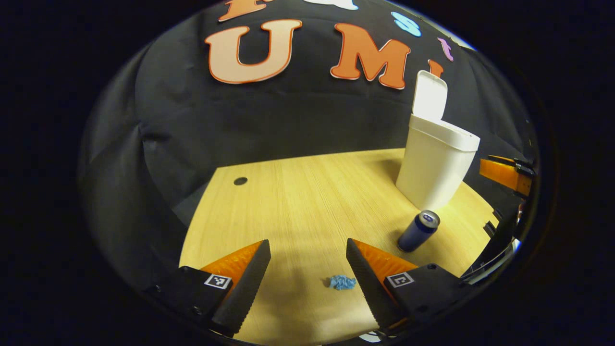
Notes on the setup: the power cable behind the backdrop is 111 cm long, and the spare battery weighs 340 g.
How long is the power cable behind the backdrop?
The power cable behind the backdrop is 111 cm long.
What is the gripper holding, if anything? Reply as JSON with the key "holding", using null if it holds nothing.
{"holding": null}
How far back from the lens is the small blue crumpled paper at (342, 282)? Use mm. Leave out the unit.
214
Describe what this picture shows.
A fisheye view shows an open gripper with orange and black fingers over a light wooden table that has a white bin with its lid up, a dark blue can and a small crumpled blue item, with colorful letters on a dark backdrop behind.
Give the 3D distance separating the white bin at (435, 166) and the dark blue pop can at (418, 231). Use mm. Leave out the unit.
209
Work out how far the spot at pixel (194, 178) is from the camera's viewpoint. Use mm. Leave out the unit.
533
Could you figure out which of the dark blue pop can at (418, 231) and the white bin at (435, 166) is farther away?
white bin
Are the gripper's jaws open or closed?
They are open.
